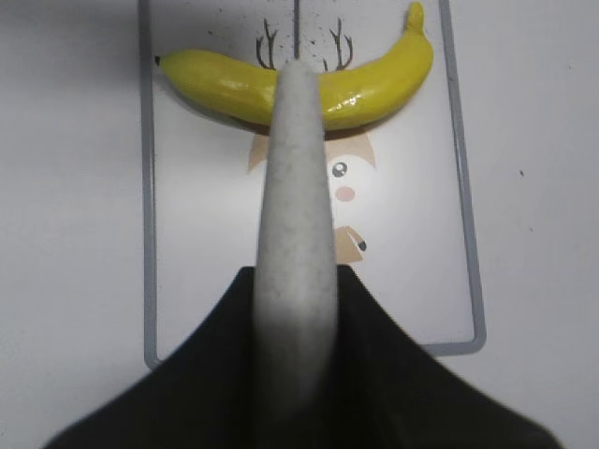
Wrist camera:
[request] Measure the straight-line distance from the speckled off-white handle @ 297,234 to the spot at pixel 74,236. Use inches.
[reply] Approximately 10.2 inches.
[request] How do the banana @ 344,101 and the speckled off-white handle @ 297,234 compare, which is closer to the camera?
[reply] It looks like the speckled off-white handle is nearer.
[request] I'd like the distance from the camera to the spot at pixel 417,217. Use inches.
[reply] Somewhere near 12.3 inches.
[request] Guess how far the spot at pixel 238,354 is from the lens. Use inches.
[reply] Depth: 3.1 inches.
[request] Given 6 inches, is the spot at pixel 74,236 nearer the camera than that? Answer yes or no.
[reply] No
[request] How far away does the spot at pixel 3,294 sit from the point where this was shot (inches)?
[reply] About 11.7 inches.
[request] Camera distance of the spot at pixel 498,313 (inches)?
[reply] It's roughly 12.1 inches from the lens.
